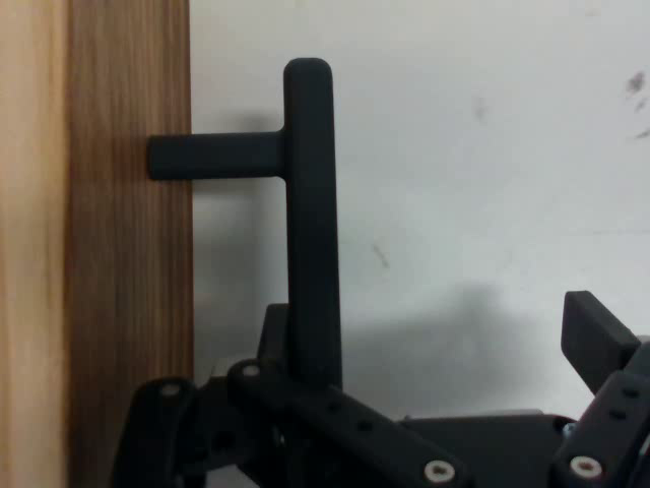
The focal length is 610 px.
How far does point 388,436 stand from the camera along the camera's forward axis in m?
0.103

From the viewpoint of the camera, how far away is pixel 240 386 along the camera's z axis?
5.08 inches

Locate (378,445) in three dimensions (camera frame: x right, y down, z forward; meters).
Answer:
(0.009, 0.033, 0.101)

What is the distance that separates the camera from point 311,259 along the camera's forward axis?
164mm

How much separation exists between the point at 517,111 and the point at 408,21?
0.055 meters

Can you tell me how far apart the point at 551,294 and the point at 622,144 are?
63mm

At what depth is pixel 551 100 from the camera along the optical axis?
0.237 m

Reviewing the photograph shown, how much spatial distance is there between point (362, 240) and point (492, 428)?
129 mm

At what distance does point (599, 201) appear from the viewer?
232 mm

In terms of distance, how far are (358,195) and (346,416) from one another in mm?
138

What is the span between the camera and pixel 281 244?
23.9 cm

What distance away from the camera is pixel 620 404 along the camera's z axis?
0.363ft

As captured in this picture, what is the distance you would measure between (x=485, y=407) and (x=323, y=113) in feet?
0.416

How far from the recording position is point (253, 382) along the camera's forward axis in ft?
0.421

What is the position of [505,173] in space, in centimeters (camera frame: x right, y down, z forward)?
(6.9, -2.7, 23.6)

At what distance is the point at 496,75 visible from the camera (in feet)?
0.787

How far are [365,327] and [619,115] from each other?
0.126 m

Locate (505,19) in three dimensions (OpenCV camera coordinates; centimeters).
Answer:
(7.0, -8.7, 24.2)
